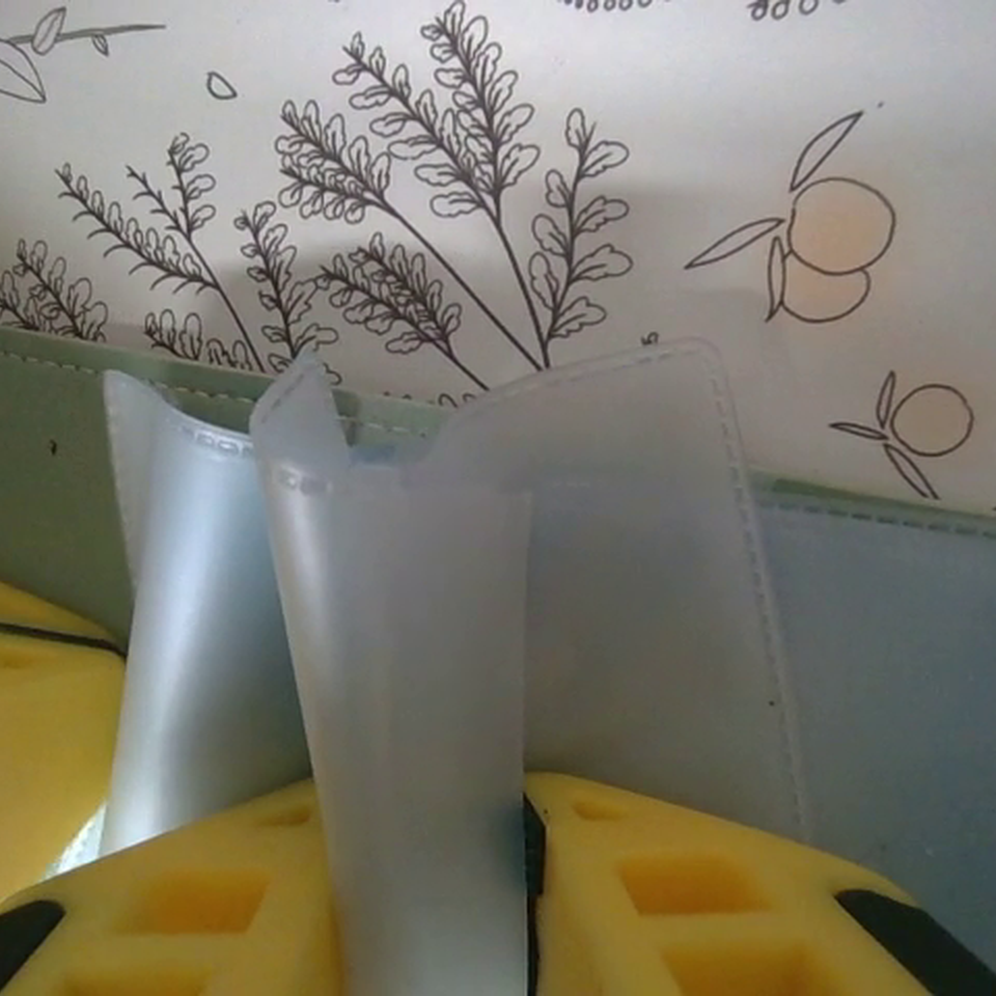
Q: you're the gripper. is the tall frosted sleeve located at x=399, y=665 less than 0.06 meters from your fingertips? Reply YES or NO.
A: YES
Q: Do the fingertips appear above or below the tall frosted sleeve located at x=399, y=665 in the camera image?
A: below
